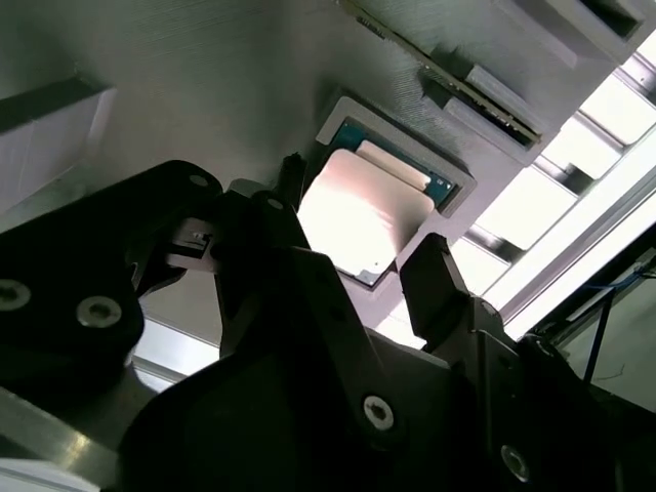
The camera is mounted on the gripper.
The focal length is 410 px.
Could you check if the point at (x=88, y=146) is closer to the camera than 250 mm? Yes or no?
yes
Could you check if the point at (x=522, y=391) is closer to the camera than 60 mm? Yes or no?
no
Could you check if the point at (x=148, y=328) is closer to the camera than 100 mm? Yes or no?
no
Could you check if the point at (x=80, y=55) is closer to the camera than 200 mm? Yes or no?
yes
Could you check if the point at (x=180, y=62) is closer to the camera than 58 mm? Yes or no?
no
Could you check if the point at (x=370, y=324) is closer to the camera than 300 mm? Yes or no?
yes
